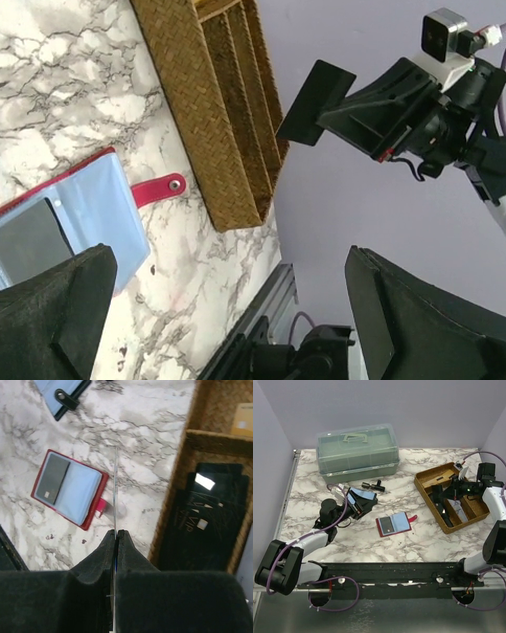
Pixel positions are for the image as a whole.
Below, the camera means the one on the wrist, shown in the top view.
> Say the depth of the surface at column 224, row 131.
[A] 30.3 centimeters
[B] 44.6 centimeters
B
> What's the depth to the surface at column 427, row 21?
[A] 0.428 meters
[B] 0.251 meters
A
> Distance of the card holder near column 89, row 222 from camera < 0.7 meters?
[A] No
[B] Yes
B
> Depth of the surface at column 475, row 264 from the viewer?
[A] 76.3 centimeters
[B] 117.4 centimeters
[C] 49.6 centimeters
A
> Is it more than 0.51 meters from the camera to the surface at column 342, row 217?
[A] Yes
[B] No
A
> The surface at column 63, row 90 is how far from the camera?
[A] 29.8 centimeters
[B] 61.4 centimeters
A
